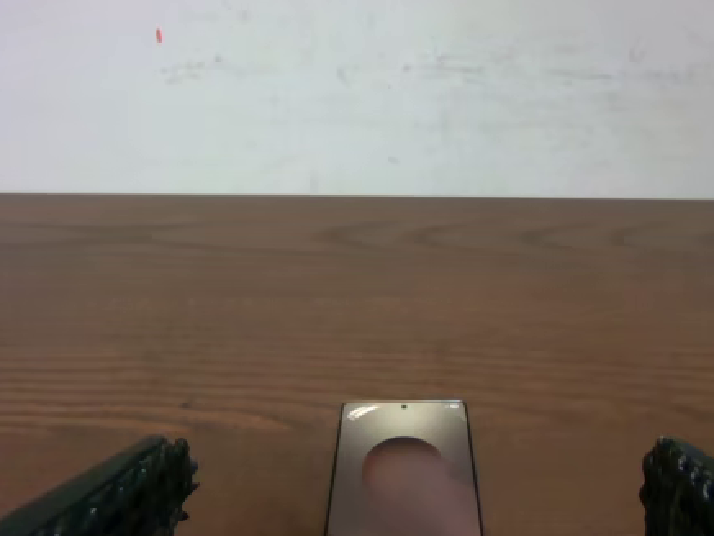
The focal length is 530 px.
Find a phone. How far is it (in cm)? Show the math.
Position in the image: (405, 525)
Endpoints: (331, 486), (475, 486)
Span in pixels = 475 − 331 = 144 px
Real span ≈ 7.8 cm
Depth = focal length × real span / span in pixels = 530 × 7.8 / 144 = 28.7 cm
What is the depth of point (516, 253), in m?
0.515
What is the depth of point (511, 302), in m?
0.442
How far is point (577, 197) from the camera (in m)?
0.638
